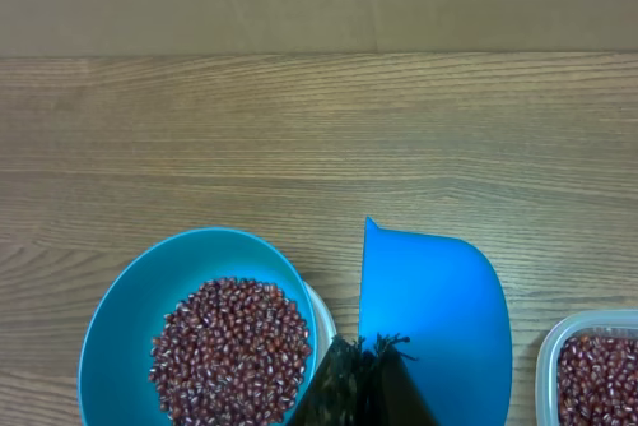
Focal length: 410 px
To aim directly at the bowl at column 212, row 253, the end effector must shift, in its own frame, down.
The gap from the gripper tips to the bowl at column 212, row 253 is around 261 millimeters.
